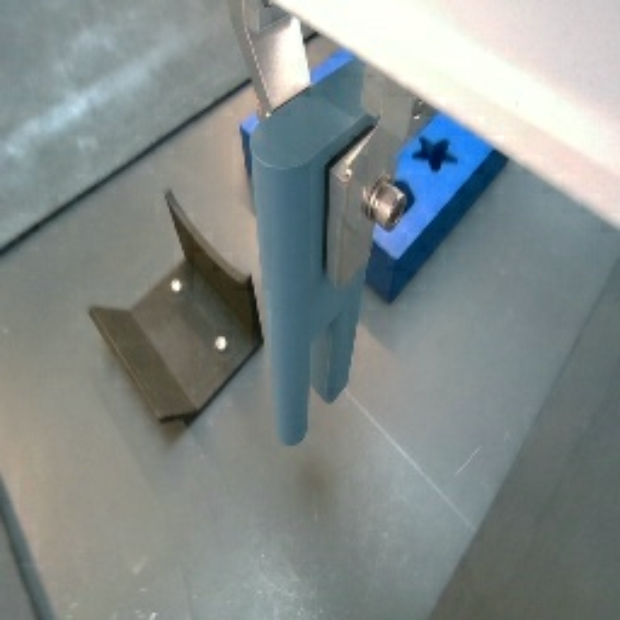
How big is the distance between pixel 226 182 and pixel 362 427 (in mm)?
284

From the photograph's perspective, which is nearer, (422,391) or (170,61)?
(422,391)

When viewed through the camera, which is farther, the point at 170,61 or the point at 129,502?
the point at 170,61

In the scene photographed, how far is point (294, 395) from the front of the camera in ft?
0.629

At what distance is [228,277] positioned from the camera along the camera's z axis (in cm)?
32.3

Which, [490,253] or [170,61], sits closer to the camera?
[490,253]

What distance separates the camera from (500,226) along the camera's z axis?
1.350ft

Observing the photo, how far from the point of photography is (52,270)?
0.419 meters

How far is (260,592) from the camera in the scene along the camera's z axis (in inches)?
10.49

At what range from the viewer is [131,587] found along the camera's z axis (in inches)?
10.72

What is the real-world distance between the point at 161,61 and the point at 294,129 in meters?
0.482

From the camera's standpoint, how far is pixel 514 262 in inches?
15.27

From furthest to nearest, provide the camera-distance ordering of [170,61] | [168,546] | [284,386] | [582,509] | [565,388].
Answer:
[170,61] > [565,388] > [168,546] > [582,509] > [284,386]

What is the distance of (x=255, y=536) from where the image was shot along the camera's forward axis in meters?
0.283

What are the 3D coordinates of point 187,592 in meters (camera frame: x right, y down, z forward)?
(-0.083, 0.152, 0.269)

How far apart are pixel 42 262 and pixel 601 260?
0.604 metres

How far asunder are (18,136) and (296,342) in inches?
18.10

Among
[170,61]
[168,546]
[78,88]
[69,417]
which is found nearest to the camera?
[168,546]

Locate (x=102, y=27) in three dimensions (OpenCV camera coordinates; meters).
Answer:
(-0.257, -0.272, 0.481)

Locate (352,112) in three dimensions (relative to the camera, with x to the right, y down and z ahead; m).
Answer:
(0.016, -0.049, 0.124)

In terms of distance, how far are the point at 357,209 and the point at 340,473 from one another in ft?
0.711

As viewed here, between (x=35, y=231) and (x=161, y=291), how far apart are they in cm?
19.7

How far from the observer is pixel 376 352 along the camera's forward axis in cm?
35.0
